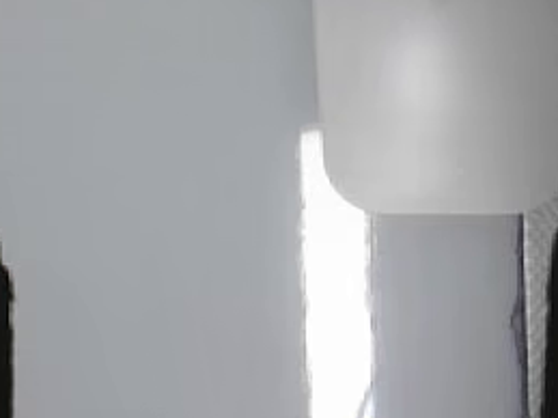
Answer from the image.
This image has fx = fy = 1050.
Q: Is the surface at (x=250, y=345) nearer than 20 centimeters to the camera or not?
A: no
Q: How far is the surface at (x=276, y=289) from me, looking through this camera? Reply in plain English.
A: The distance between the lens and the surface at (x=276, y=289) is 31.3 centimeters.
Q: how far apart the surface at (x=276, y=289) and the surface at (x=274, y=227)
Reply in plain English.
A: The distance of the surface at (x=276, y=289) from the surface at (x=274, y=227) is about 1.9 centimeters.
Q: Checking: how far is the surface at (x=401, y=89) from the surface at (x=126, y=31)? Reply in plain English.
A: The surface at (x=401, y=89) and the surface at (x=126, y=31) sit about 8.0 centimeters from each other.
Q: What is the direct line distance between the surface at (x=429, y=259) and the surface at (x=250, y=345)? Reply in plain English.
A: The real-world distance between the surface at (x=429, y=259) and the surface at (x=250, y=345) is approximately 5.9 centimeters.
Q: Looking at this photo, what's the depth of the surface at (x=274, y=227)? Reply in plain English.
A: In this image, the depth of the surface at (x=274, y=227) is roughly 30.8 centimeters.
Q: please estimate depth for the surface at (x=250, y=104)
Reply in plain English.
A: The z-distance from the camera to the surface at (x=250, y=104) is 30.0 centimeters.
